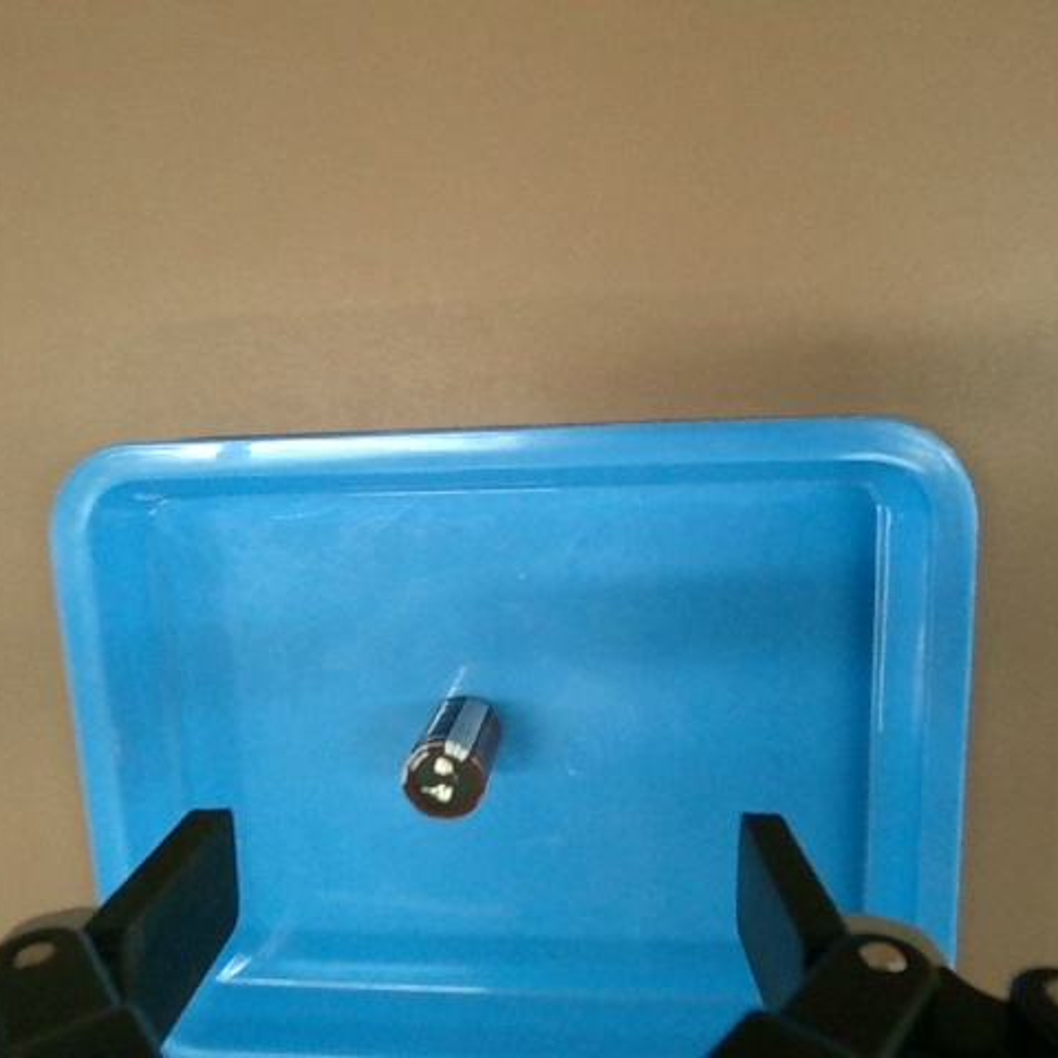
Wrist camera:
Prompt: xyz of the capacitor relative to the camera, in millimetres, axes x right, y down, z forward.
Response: (-30, 76, 298)

